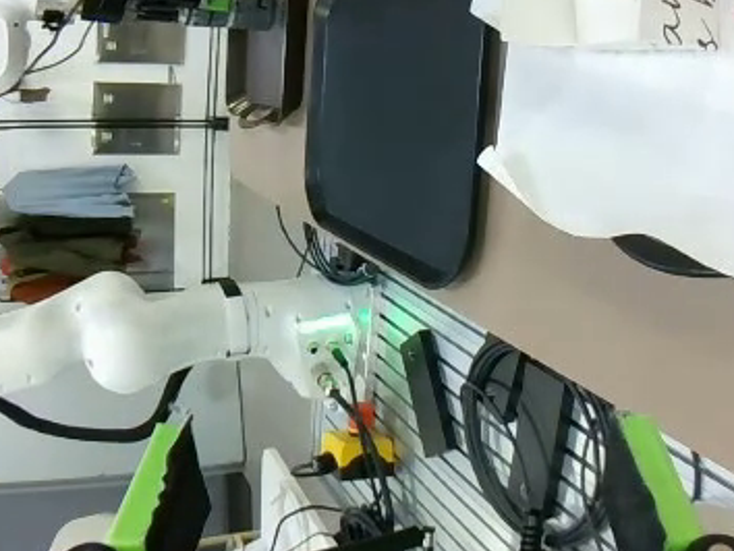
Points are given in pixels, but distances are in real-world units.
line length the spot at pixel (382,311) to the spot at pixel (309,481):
374 millimeters
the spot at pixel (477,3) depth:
423 millimeters
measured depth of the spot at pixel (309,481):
1213 millimeters
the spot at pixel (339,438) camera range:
1034 millimeters
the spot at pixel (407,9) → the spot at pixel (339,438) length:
629 millimeters
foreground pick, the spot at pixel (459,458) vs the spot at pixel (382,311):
the spot at pixel (459,458)
